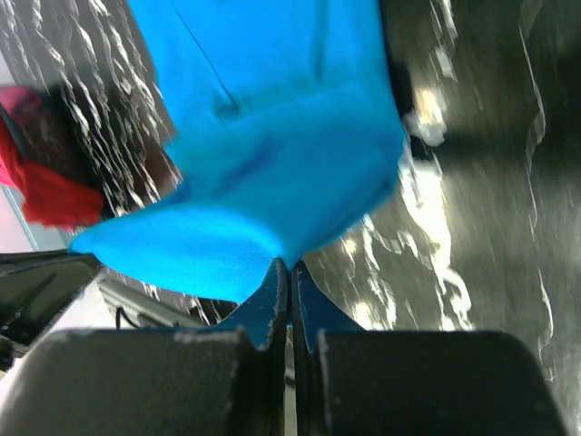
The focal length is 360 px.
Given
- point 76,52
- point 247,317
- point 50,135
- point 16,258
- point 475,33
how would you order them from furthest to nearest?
1. point 50,135
2. point 76,52
3. point 16,258
4. point 475,33
5. point 247,317

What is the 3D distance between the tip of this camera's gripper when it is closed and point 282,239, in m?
0.013

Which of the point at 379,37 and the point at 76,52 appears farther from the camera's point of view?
the point at 76,52

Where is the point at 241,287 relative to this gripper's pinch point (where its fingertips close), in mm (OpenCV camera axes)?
(-26, 14, 35)

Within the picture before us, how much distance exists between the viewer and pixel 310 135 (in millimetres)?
224

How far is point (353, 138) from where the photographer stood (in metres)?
0.202

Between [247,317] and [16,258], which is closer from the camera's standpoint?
[247,317]

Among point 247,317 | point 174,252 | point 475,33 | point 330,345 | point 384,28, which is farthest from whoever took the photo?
point 174,252

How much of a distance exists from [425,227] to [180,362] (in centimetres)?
20.0

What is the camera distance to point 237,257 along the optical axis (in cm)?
17.8

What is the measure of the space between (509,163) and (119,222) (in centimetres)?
23.8

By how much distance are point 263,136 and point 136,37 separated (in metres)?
0.180

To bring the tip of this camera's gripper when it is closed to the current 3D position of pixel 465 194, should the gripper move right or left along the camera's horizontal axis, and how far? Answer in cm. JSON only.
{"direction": "right", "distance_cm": 9.3}

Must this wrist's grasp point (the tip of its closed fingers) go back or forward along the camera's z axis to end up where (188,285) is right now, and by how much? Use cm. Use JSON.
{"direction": "forward", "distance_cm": 6.3}

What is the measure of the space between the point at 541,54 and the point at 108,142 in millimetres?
467

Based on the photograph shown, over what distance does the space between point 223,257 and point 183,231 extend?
3.3 cm

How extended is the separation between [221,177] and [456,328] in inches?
7.94

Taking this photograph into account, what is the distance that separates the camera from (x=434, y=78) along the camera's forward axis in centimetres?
17.6

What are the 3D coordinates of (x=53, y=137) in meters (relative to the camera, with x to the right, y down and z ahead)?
(-0.359, -0.125, 0.524)

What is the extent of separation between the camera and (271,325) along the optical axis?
81 millimetres

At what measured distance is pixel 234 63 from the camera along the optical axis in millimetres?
251

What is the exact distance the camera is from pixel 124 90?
0.378m

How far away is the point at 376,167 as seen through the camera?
19.1 centimetres

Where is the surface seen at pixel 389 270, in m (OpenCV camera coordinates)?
(0.065, 0.033, 0.242)

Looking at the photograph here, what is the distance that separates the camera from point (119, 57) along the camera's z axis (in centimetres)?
36.0

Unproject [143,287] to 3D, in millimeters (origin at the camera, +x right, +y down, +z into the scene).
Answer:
(-254, 111, 599)

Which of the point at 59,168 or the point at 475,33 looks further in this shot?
the point at 59,168
